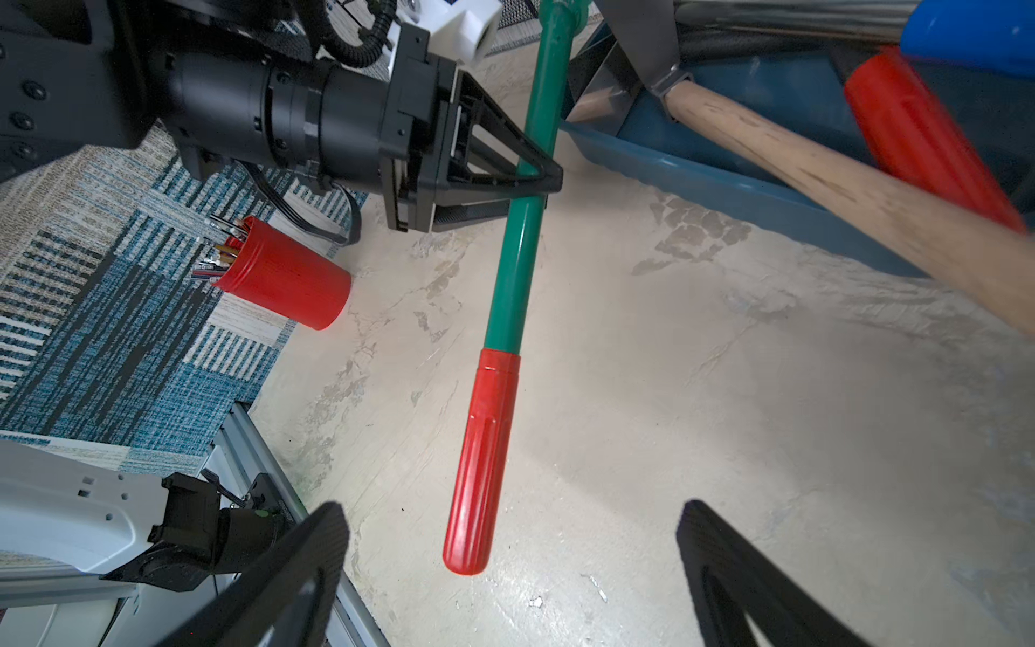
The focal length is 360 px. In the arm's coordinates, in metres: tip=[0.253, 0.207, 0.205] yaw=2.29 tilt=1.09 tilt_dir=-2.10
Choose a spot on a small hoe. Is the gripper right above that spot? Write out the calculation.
Small hoe: at (518, 269)
Spot straight below the gripper: (669, 544)
Gap right in the image ≈ -0.035 m
Gap up in the image ≈ 0.136 m
Image right, in the arm's axes = (cos(yaw), sin(yaw)) = (cos(2.29), sin(2.29)) = (-0.659, 0.752)
Image up, in the arm's axes = (-sin(yaw), cos(yaw)) = (-0.752, -0.659)
Move = gap right × image right + gap up × image up = -0.035 × (-0.659, 0.752) + 0.136 × (-0.752, -0.659) = (-0.079, -0.116) m
Target = tip + move = (0.253, 0.207) + (-0.079, -0.116) = (0.174, 0.091) m
Length of the move = √((-0.079)² + (-0.116)²) = 0.140 m
Lined up (within 0.02 m)? 0.140 ≥ 0.02, so no
